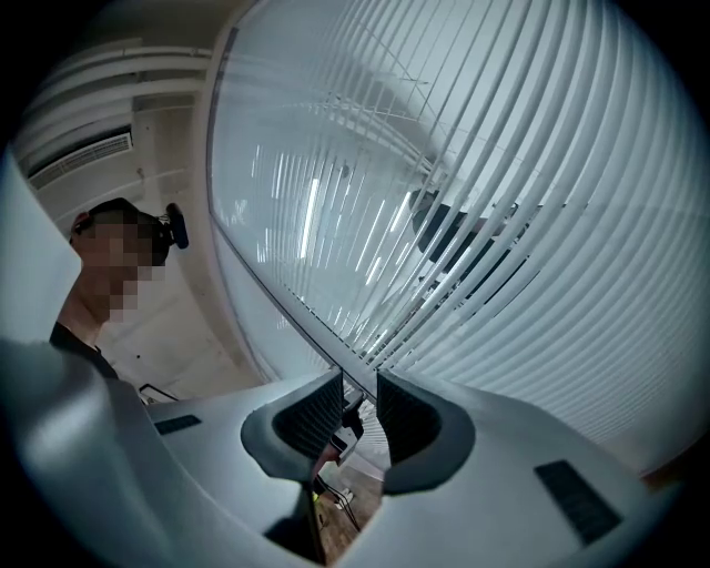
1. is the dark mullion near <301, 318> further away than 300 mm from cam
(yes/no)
Yes.
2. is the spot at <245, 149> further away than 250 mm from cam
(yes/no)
Yes.
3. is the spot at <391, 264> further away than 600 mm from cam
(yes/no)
No.
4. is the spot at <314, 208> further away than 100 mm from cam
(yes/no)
Yes.
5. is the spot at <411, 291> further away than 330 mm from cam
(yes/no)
No.
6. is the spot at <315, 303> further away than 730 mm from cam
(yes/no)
No.
